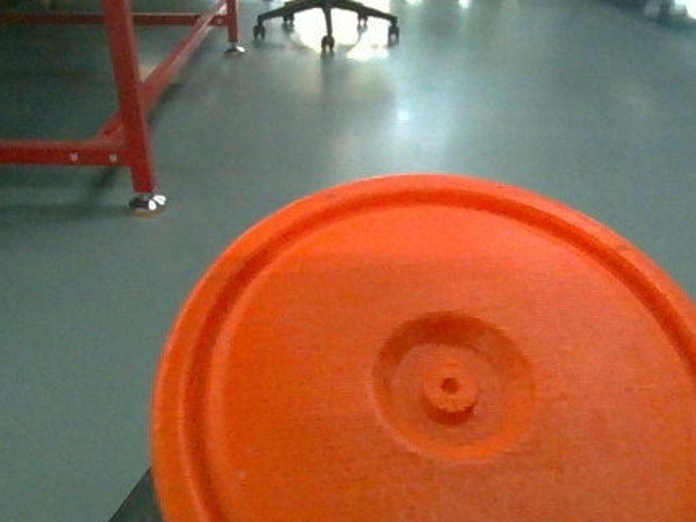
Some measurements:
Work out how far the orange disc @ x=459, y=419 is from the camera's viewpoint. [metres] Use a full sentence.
The estimated depth of the orange disc @ x=459, y=419 from the camera is 0.064 metres.
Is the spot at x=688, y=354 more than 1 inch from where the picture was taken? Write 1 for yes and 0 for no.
1
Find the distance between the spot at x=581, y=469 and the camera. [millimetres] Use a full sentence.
The z-distance from the camera to the spot at x=581, y=469 is 63 millimetres.
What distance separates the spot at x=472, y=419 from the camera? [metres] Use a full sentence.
The distance from the camera to the spot at x=472, y=419 is 0.064 metres.
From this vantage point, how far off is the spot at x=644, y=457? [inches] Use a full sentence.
The spot at x=644, y=457 sits 2.5 inches from the camera.
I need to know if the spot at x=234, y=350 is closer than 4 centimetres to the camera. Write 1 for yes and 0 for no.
0
